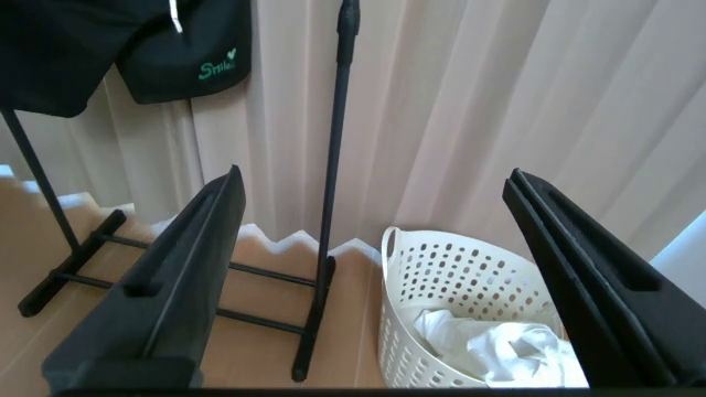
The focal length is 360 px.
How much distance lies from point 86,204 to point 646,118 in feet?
5.82

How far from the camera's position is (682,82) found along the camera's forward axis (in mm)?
776

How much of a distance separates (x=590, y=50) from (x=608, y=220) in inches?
21.01

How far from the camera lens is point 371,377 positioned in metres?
0.97

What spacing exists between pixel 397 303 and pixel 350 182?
0.40m

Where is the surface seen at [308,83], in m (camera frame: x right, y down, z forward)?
(-0.114, -0.316, 0.959)

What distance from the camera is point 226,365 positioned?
37.32 inches

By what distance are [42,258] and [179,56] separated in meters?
0.91

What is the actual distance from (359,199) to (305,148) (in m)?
0.24

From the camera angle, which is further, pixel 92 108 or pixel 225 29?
pixel 92 108

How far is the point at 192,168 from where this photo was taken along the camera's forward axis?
1086 mm

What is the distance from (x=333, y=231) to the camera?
1219mm

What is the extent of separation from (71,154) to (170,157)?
0.39 metres

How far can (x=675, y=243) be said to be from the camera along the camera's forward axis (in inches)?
41.39

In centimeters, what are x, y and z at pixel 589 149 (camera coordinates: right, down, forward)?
(61.2, -13.2, 90.8)

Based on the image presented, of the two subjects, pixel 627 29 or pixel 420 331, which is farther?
pixel 420 331

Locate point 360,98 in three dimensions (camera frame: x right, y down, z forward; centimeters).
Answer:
(2.4, -26.2, 91.9)

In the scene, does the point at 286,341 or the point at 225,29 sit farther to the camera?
the point at 286,341

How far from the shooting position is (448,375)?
26.73 inches

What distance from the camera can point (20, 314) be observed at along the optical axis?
979 millimetres

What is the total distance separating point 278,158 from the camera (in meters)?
1.06
